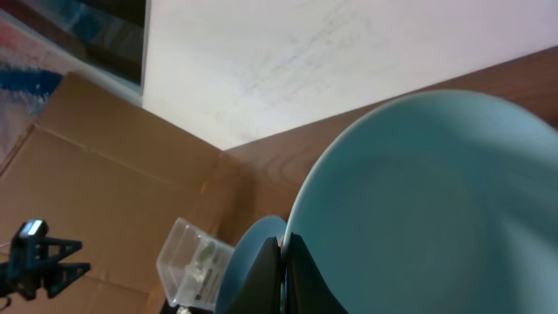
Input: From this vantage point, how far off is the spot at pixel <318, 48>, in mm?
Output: 373 mm
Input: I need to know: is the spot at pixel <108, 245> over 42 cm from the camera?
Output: yes
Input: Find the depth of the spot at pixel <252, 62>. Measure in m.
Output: 0.469 m
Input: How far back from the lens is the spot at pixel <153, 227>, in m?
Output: 1.050 m
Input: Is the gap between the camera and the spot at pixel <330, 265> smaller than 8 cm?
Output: no
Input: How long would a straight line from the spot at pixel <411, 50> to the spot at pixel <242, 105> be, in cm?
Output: 41.3 cm
